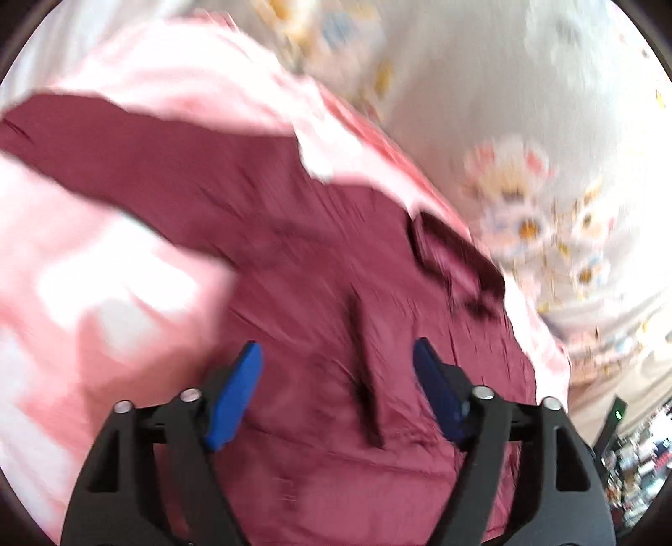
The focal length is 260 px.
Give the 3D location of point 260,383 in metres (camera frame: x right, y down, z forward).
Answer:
(-0.045, 0.065, 0.138)

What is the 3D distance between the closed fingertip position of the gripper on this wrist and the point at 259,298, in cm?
7.1

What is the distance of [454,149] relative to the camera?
1.400 feet

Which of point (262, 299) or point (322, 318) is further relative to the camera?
point (322, 318)

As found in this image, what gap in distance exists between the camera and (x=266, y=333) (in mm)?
161

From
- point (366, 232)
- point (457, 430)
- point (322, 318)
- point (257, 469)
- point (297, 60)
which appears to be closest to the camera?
point (457, 430)

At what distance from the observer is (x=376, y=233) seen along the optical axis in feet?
1.031

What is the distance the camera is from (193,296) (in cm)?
15.7

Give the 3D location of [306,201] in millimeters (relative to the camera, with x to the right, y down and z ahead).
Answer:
(-29, -71, 250)

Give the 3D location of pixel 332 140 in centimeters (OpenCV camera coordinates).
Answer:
(-0.6, -23.4, 41.4)

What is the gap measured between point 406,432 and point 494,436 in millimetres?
147

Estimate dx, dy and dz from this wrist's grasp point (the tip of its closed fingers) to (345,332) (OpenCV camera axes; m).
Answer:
(0.008, 0.013, 0.073)

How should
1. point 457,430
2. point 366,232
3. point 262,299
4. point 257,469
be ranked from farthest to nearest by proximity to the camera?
point 366,232, point 262,299, point 257,469, point 457,430

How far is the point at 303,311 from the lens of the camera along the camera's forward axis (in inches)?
7.51

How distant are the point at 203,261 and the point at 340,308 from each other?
4.62 inches

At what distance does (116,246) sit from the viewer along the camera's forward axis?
0.132 m

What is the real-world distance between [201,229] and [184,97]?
220mm

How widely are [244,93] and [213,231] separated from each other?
24.1 cm

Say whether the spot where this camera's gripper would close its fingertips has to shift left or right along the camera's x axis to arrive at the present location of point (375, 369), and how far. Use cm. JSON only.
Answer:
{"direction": "right", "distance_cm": 3.2}

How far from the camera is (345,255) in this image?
0.857ft

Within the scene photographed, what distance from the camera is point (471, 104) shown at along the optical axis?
0.345m

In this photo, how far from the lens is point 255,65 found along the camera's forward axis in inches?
12.86

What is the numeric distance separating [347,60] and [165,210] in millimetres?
445

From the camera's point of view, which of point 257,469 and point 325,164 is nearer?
point 257,469

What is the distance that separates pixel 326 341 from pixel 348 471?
0.318 feet

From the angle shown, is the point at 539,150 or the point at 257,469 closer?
the point at 257,469

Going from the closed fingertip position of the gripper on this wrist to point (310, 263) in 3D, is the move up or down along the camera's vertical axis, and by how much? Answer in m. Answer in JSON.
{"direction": "up", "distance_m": 0.043}
